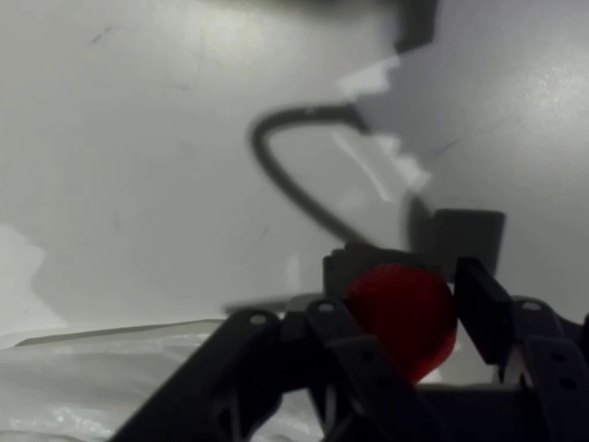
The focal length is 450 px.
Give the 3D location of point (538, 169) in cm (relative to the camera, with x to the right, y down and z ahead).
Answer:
(9.0, -1.9, 16.1)

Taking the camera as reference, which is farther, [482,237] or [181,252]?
[181,252]

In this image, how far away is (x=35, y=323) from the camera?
0.23 m

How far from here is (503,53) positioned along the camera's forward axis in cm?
15.0

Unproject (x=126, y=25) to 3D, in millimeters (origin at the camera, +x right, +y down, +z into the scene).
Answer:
(-61, -71, 168)

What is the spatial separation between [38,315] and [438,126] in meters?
0.20

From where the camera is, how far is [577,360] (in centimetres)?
9.2

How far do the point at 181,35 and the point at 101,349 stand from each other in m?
0.14

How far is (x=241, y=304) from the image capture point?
0.675 ft

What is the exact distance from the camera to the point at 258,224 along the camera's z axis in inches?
7.45

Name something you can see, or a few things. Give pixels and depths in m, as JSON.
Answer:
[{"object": "red pot", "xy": [407, 318], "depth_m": 0.151}]

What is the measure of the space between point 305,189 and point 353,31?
61mm

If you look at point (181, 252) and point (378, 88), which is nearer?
point (378, 88)

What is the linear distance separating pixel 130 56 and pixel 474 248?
0.15 meters

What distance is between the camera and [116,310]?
0.716ft

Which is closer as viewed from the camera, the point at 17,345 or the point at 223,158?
the point at 223,158

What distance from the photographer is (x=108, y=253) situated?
207mm

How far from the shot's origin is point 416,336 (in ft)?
0.49
